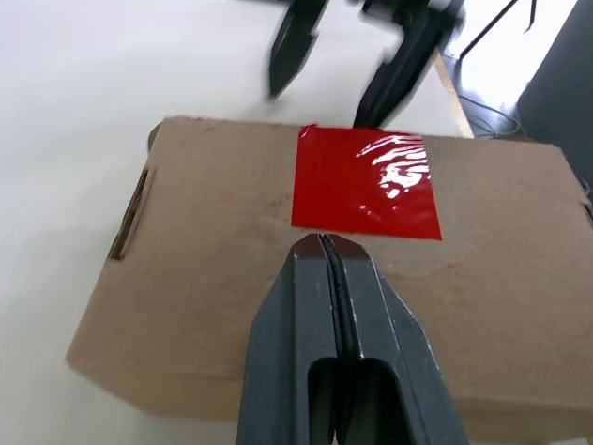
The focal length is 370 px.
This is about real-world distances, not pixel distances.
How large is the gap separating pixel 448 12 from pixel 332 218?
0.111 metres

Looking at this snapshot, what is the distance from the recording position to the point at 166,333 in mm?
98

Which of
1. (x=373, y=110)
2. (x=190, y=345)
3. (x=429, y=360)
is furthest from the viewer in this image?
(x=373, y=110)

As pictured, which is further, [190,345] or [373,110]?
[373,110]

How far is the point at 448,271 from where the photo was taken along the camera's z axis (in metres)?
0.111

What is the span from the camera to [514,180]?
5.46 inches

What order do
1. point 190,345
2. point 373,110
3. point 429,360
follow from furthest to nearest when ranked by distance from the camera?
point 373,110
point 190,345
point 429,360

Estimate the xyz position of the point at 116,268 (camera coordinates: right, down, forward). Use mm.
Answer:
(-54, 14, 110)

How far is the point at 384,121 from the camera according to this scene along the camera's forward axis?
0.507 feet

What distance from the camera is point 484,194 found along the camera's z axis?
13.3cm

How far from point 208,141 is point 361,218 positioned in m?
0.068

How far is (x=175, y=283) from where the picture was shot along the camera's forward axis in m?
0.106

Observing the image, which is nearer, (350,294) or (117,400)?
(350,294)

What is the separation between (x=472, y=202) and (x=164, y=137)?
0.119m

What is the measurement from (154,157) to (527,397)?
0.141 m

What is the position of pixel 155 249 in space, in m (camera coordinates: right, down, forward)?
(-0.043, 0.008, 0.113)

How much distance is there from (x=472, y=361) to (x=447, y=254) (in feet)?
0.109

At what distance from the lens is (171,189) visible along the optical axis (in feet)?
0.423

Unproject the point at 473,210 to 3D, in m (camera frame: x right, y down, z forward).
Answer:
(0.061, -0.004, 0.128)

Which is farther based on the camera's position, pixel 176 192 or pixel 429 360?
pixel 176 192

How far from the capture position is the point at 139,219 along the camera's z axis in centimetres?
12.1

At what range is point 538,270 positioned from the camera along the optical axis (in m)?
0.114
